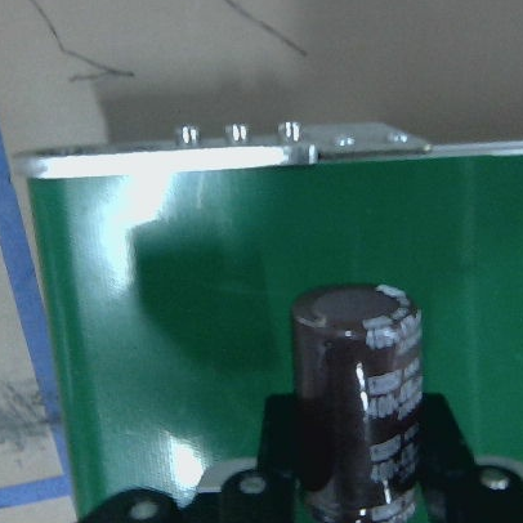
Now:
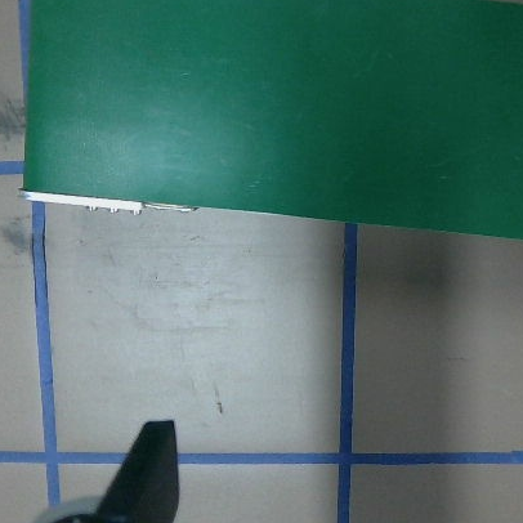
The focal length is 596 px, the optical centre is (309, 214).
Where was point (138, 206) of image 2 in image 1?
out of view
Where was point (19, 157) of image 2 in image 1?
[49, 472]
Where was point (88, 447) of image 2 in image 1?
out of view
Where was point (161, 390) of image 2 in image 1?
out of view
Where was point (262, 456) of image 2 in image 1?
out of view
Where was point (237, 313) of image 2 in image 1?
out of view
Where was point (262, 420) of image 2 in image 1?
out of view
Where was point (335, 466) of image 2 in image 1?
out of view
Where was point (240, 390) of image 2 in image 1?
out of view
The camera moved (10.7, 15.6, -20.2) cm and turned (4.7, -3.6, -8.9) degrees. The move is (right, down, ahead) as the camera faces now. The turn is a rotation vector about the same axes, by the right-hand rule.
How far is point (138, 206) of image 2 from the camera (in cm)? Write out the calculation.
Same point in image 1: out of view, so can't triangulate
Estimated depth ≈ 38.7 cm
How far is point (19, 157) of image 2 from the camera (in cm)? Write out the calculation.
Same point in image 1: (49, 472)
Lens distortion: small
Corrected for the turn = (49, 472) rotated by (-4.7, 3.6, 8.9) degrees = (43, 482)
Shift in y = 482 − 157 = 325 px
Pixels from centre = 482 − 214 = 268 px
Depth = (focal length × move down − pixels from centre × move ahead) / shift = (596 × 15.6 − 268 × (-20.2)) / 325 = (9297.6 − (-5413.6)) / 325 = 14711.2 / 325 = 45.3 cm
